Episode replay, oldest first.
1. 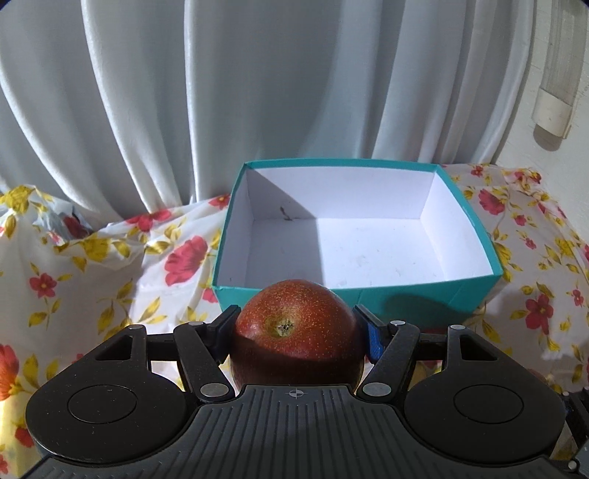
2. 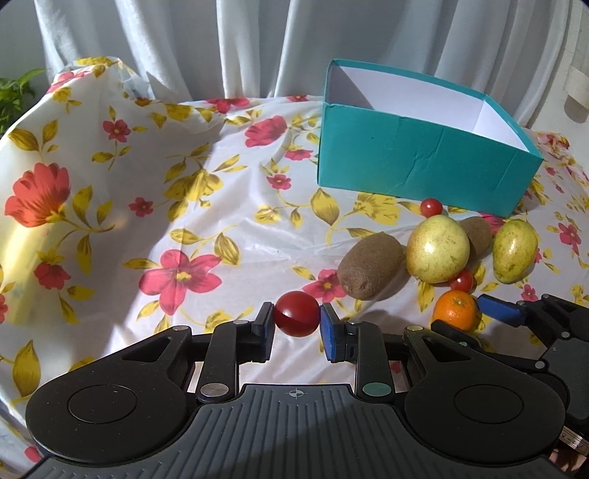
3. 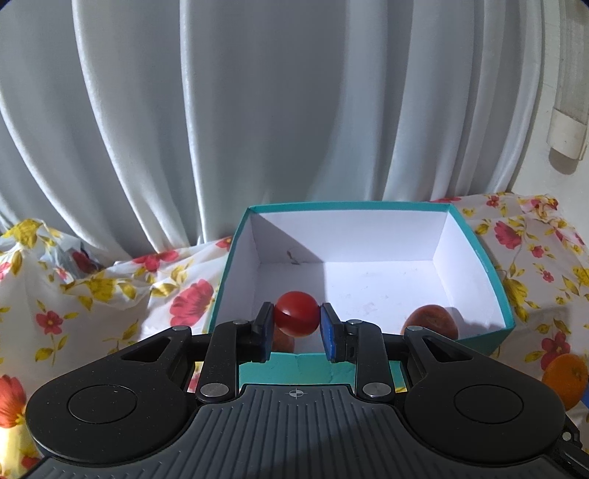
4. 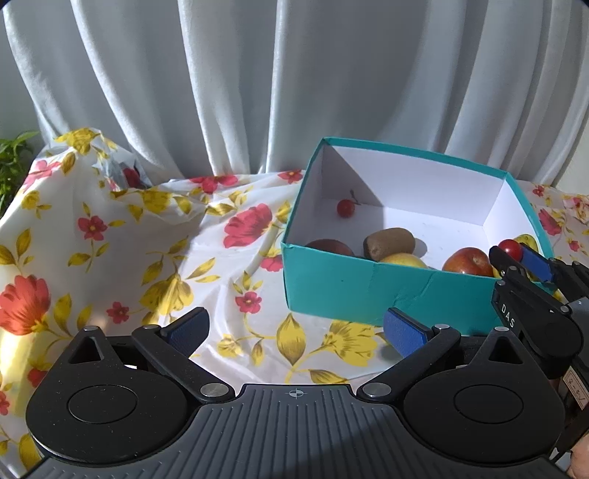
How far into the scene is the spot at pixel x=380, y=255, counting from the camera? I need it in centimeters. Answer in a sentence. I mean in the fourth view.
That's 31 cm.
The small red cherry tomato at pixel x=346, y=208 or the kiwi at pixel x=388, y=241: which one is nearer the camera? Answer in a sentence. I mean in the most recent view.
The nearer one is the kiwi.
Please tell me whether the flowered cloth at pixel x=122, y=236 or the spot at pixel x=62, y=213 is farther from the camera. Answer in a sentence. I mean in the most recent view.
I'd go with the flowered cloth at pixel x=122, y=236.
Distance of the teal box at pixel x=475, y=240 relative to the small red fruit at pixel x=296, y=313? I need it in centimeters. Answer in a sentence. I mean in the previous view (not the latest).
I get 26 cm.
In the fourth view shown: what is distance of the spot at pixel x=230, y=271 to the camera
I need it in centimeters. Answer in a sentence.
It's 33 cm away.
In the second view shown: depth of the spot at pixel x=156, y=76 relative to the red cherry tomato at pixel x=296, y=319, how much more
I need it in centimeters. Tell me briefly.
By about 25 cm.
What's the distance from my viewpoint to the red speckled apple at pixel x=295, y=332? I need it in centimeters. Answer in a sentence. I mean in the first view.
It's about 10 cm away.
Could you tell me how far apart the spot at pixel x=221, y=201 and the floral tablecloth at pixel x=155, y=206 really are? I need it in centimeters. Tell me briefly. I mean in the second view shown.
roughly 9 cm
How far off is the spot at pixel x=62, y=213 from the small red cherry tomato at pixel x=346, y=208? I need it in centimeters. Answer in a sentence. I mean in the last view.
It's about 39 cm.
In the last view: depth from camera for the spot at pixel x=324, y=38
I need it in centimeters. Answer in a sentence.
The depth is 30 cm.
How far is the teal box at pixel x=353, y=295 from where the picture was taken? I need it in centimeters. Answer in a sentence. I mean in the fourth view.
Its depth is about 25 cm.
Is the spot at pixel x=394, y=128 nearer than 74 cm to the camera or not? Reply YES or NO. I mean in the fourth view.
YES
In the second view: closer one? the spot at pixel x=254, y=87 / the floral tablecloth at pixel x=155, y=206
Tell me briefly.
Closer: the floral tablecloth at pixel x=155, y=206
